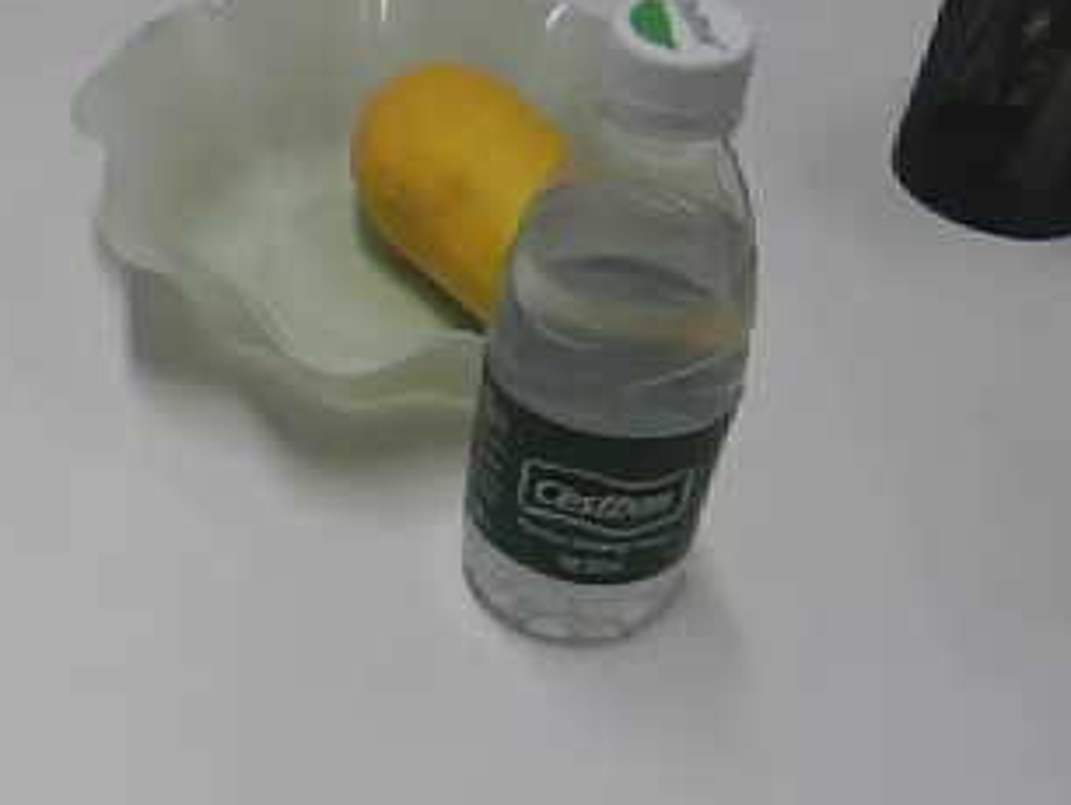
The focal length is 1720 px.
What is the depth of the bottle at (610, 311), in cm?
39.6
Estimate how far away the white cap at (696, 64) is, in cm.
34.9
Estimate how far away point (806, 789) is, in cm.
43.5
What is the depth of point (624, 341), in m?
0.394
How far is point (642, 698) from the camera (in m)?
0.453
